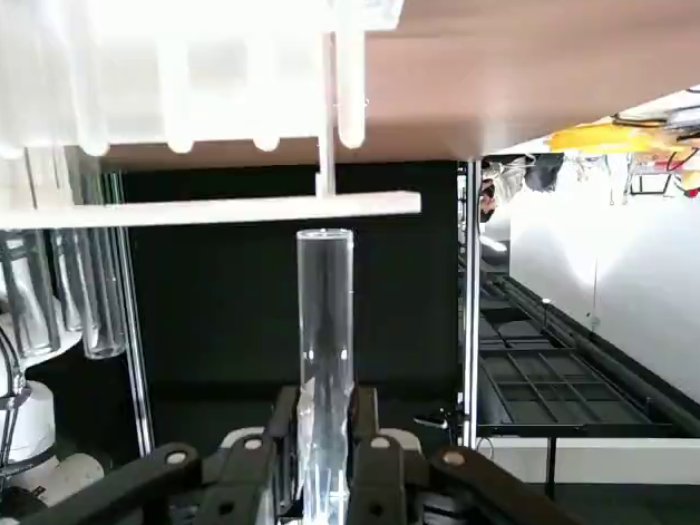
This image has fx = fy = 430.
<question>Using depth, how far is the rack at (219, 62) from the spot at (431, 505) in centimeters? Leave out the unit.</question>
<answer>17.6</answer>
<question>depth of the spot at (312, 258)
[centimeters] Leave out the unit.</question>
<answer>13.7</answer>
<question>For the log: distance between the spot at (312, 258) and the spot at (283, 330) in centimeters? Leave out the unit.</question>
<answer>135.8</answer>
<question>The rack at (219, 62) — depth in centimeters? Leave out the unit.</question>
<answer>17.9</answer>
